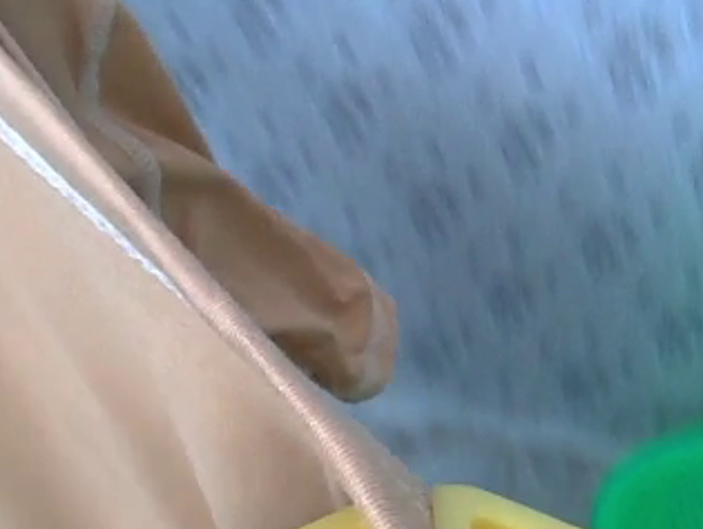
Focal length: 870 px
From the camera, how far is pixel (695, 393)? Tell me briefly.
Estimated at 602mm.
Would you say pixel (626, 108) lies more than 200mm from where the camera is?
Yep
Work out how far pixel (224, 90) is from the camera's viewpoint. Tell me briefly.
About 583mm.
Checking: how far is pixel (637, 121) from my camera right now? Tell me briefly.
I'd say 493mm.
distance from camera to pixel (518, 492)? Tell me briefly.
Approximately 605mm.
